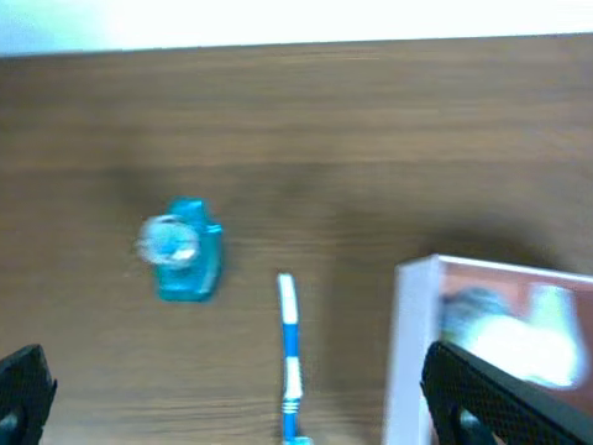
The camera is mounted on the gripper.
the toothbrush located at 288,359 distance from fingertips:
311 mm
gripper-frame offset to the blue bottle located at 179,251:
left 39 mm, then down 55 mm, then forward 148 mm
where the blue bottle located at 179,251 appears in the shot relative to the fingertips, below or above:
above
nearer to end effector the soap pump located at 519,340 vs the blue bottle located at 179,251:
the blue bottle
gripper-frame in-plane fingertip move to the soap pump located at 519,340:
right 185 mm, then down 115 mm
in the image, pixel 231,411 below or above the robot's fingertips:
below
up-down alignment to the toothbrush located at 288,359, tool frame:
down 216 mm
